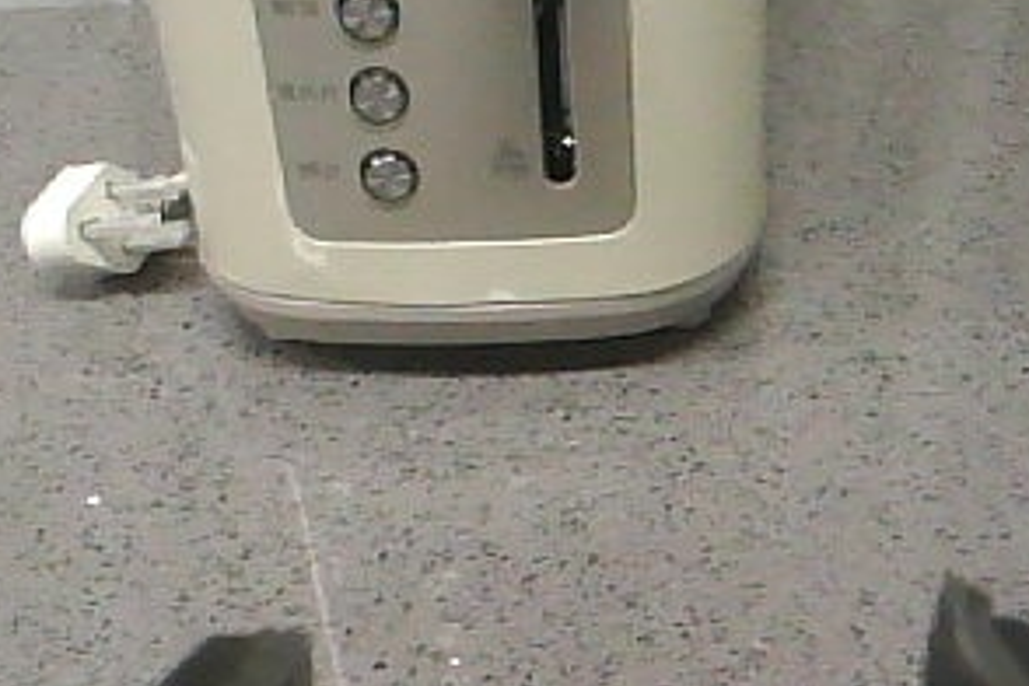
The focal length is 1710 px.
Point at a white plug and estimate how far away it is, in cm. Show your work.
Pixel: (103, 218)
Edge pixels: (106, 166), (106, 271)
Size in pixels = 271 − 166 = 105 px
True size ≈ 2.9 cm
Distance from the camera = focal length × true size ÷ size in pixels = 1710 × 2.9 ÷ 105 = 47.2 cm
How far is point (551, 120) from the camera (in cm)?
39.2
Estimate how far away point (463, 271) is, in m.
0.414
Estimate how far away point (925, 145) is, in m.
0.530
